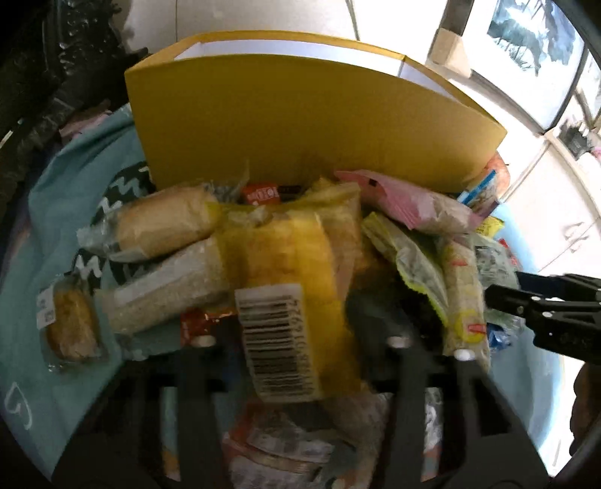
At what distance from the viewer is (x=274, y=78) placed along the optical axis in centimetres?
10.6

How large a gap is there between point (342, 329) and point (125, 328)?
0.127 metres

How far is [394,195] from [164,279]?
5.49 inches

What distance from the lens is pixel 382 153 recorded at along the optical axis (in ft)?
0.538

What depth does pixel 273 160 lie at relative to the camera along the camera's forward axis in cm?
15.8

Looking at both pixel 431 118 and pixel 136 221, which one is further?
pixel 431 118

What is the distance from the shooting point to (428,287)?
0.395 feet

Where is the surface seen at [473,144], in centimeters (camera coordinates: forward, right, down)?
(15.7, 16.2, -8.9)

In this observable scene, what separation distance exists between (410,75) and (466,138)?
0.662 ft

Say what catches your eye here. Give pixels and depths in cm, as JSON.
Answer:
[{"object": "barcode label", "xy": [286, 301], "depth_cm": 8.9}]

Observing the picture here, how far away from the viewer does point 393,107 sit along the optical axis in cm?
12.8

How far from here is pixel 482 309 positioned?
10.2 centimetres

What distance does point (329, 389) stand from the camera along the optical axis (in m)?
0.087

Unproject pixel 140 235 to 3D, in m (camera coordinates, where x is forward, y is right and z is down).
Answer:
(0.102, -0.084, -0.003)

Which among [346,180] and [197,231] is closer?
[197,231]

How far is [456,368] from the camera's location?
0.057m

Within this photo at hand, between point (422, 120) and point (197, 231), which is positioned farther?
point (422, 120)

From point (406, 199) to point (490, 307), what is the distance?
0.347ft
